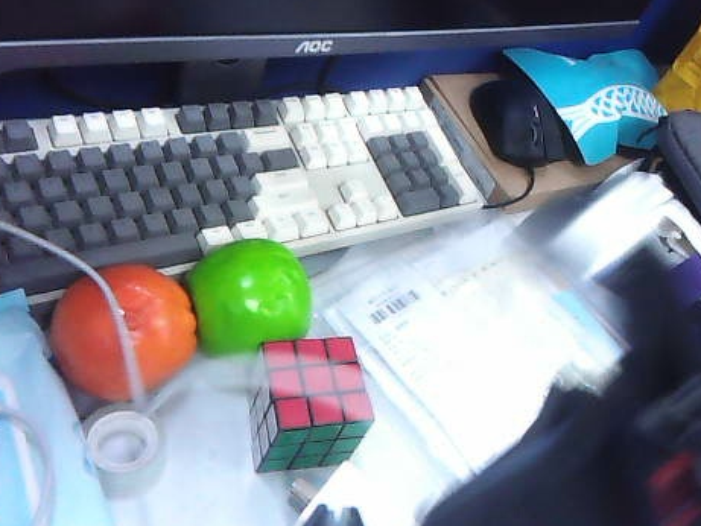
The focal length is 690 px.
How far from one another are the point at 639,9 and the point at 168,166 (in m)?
0.39

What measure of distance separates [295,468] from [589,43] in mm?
573

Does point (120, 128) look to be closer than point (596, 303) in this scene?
Yes

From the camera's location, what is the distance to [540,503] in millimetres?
235

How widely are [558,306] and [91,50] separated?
1.295 ft

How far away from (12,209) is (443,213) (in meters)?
0.31

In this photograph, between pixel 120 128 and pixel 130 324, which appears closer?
pixel 130 324

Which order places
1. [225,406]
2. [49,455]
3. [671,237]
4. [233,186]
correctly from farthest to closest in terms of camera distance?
[671,237], [233,186], [225,406], [49,455]

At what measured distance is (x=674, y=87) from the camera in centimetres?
73.9

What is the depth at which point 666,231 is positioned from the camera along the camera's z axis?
1.882 ft

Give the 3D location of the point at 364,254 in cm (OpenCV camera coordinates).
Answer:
(1.1, -0.7, 54.9)

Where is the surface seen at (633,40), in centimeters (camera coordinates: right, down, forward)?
(33.4, -26.3, 78.7)

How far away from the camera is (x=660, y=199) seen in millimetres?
593

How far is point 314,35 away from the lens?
0.41 metres

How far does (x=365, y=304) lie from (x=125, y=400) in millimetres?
182

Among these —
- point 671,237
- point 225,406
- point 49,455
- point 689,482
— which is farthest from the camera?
point 671,237

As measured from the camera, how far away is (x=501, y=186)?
621 millimetres

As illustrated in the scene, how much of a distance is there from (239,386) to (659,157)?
1.469 ft

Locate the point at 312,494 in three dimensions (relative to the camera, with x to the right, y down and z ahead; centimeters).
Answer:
(-2.2, 14.0, 42.5)

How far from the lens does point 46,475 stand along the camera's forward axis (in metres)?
0.35

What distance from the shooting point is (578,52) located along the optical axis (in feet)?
2.45

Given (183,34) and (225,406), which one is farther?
(225,406)

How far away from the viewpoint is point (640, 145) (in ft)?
2.23
